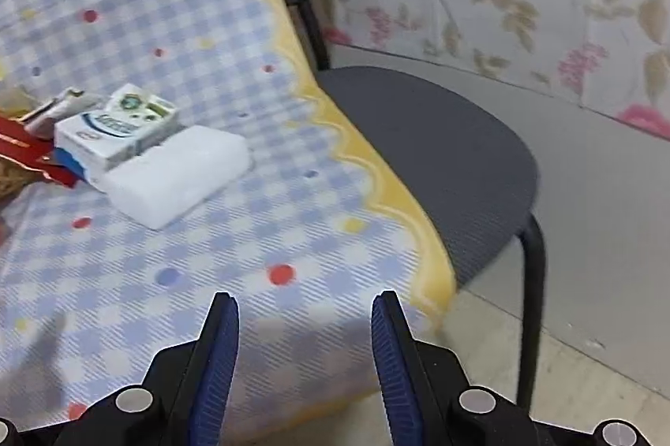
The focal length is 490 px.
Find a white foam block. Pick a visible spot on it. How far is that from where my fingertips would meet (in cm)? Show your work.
Where the fingertips would meet: pixel (305, 321), depth: about 12.9 cm
White foam block: pixel (184, 171), depth: about 35.3 cm
Forward = object depth - fingertip depth = 35.3 - 12.9 = 22.4 cm
Right of the fingertips: about -8.8 cm
Down from the fingertips: about -4.8 cm
Straight-line distance = sqrt(forward^2 + right^2 + down^2) = sqrt(22.4^2 + (-8.8)^2 + (-4.8)^2) = 24.5 cm
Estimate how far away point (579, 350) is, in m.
0.67
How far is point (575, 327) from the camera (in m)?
0.66
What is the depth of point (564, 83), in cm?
50.0
